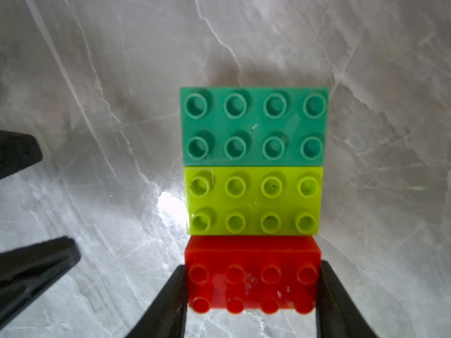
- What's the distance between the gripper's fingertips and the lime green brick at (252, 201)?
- 3.8 cm
